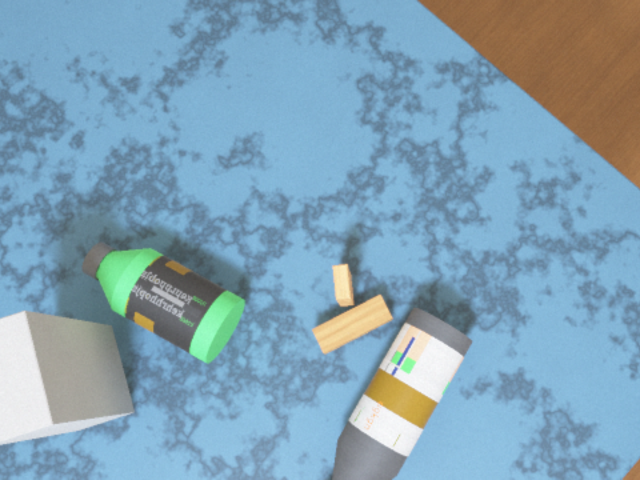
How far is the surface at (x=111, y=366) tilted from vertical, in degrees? 0 deg
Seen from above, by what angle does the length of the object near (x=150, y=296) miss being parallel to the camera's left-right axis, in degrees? 29 deg
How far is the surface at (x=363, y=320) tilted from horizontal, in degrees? 0 deg
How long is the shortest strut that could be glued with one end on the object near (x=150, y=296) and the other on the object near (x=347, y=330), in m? 0.061 metres
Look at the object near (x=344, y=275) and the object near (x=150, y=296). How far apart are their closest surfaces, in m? 0.079 metres
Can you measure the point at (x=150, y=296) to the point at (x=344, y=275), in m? 0.157 metres
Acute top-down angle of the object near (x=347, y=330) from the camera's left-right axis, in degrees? 26 deg
